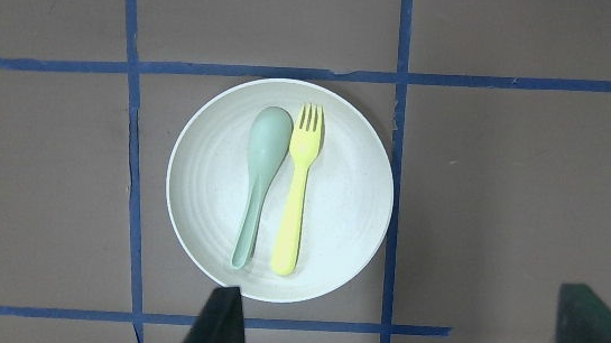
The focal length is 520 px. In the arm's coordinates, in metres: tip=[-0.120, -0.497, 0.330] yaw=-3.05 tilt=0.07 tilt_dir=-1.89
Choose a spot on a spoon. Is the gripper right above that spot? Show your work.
Spoon: pixel (270, 130)
Where the gripper would land: (372, 166)
Offset right in the picture: about -0.088 m
Offset up in the picture: about 0.034 m
Picture right, in the arm's axes = (cos(yaw), sin(yaw)) = (cos(-3.05), sin(-3.05)) = (-0.996, -0.091)
Picture up, in the arm's axes = (-sin(yaw), cos(yaw)) = (0.091, -0.996)
Move = offset right * picture right + offset up * picture up = -0.088 * (-0.996, -0.091) + 0.034 * (0.091, -0.996) = (0.091, -0.026) m
Target = tip + move = (-0.120, -0.497) + (0.091, -0.026) = (-0.029, -0.523) m
Distance to move = sqrt(0.091^2 + (-0.026)^2) = 0.095 m
Lined up (within 0.02 m)? 0.095 >= 0.02, so no
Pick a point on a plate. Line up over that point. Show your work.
Plate: pixel (350, 191)
Where the gripper would land: (372, 166)
Offset right in the picture: about -0.020 m
Offset up in the picture: about -0.023 m
Picture right, in the arm's axes = (cos(yaw), sin(yaw)) = (cos(-3.05), sin(-3.05)) = (-0.996, -0.091)
Picture up, in the arm's axes = (-sin(yaw), cos(yaw)) = (0.091, -0.996)
Move = offset right * picture right + offset up * picture up = -0.020 * (-0.996, -0.091) + (-0.023) * (0.091, -0.996) = (0.018, 0.025) m
Target = tip + move = (-0.120, -0.497) + (0.018, 0.025) = (-0.102, -0.472) m
Distance to move = sqrt(0.018^2 + 0.025^2) = 0.031 m
Lined up before the move (within 0.02 m)? 0.031 >= 0.02, so no
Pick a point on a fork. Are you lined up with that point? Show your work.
Fork: pixel (305, 140)
Where the gripper would land: (372, 166)
Offset right in the picture: about -0.058 m
Offset up in the picture: about 0.025 m
Picture right, in the arm's axes = (cos(yaw), sin(yaw)) = (cos(-3.05), sin(-3.05)) = (-0.996, -0.091)
Picture up, in the arm's axes = (-sin(yaw), cos(yaw)) = (0.091, -0.996)
Move = offset right * picture right + offset up * picture up = -0.058 * (-0.996, -0.091) + 0.025 * (0.091, -0.996) = (0.060, -0.020) m
Target = tip + move = (-0.120, -0.497) + (0.060, -0.020) = (-0.060, -0.517) m
Distance to move = sqrt(0.060^2 + (-0.020)^2) = 0.063 m
Lined up (within 0.02 m)? 0.063 >= 0.02, so no
